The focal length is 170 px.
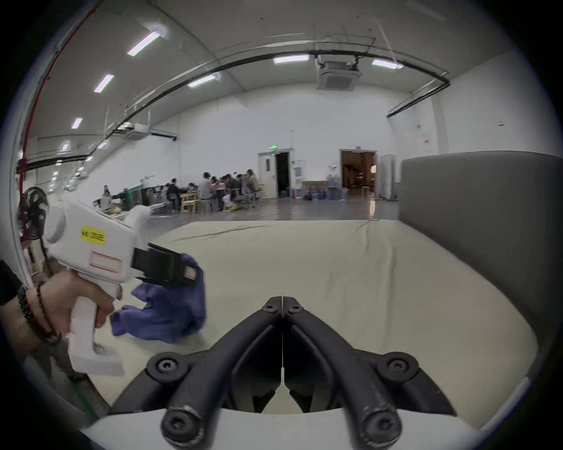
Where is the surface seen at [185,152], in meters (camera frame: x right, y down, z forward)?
(-4.998, -3.767, 7.212)

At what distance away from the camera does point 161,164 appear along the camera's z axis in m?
7.537

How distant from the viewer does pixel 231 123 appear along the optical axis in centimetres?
656.0

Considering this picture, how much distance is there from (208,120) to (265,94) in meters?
3.001

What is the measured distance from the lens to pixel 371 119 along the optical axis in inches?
220.55

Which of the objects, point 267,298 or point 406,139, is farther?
point 406,139

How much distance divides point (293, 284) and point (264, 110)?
7.775 metres

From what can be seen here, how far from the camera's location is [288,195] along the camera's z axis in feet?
24.843

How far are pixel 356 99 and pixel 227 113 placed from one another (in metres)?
5.901

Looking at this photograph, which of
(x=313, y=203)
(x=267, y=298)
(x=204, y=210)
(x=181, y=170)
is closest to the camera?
(x=267, y=298)

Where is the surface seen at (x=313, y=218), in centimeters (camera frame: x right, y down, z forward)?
(72.2, -14.8, 372.3)

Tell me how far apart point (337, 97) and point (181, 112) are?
7.913 meters

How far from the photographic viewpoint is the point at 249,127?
21.399 feet

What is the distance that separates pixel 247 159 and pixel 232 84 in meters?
3.414

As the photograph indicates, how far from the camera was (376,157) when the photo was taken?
605.9cm

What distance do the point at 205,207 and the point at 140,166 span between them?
7873mm

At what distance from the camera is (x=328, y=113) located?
5862 millimetres

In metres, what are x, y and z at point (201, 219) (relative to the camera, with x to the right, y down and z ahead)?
(-2.182, -0.145, 4.193)

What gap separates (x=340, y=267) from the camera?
0.616m

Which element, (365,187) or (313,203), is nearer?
(313,203)

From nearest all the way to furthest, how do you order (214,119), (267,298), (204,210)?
(267,298), (204,210), (214,119)

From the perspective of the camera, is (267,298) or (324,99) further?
(324,99)

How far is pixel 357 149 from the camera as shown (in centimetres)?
612.3
